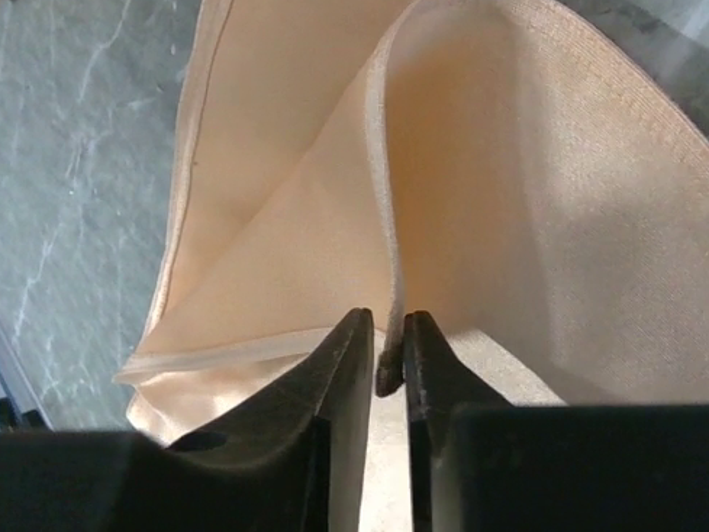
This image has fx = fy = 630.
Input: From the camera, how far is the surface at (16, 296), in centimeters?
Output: Roughly 51.1 cm.
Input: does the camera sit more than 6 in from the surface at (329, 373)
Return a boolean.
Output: False
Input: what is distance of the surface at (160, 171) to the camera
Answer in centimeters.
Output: I'd say 27.0 cm.
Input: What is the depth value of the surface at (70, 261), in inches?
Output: 15.3 in, roughly.
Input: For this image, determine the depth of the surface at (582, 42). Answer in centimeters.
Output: Estimated at 11.3 cm.
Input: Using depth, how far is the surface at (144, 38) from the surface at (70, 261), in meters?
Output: Straight line: 0.182 m.
